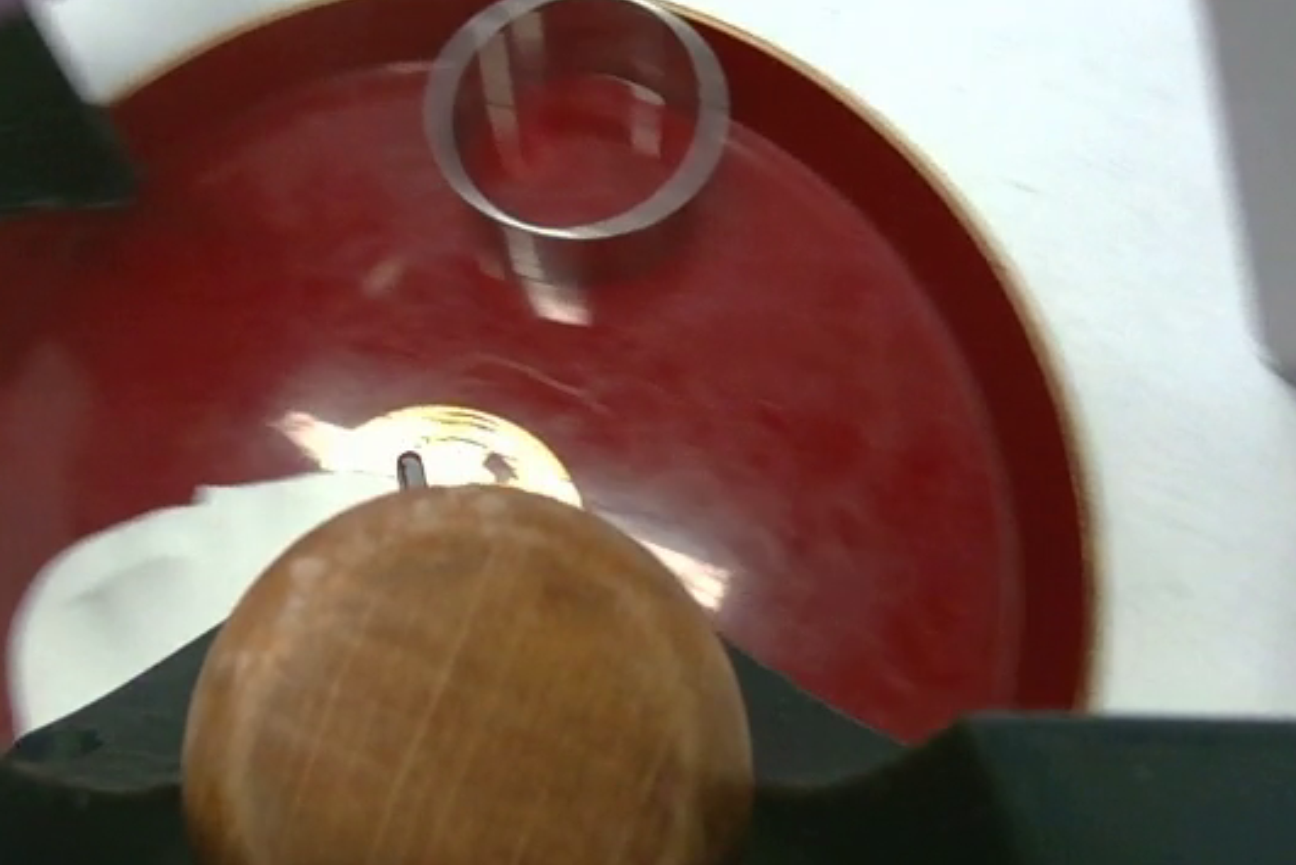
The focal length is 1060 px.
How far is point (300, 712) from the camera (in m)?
0.068
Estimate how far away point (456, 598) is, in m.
0.072
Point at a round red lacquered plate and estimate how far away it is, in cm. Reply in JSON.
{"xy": [790, 398], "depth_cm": 27.1}
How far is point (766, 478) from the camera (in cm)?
26.7
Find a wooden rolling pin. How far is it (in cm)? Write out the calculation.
Pixel: (466, 734)
Opposite edges: (186, 744), (749, 744)
Apparent span = 749 − 186 = 563 px
Real span ≈ 3.7 cm
Distance = focal length × real span ÷ apparent span = 1060 × 3.7 ÷ 563 = 7.0 cm
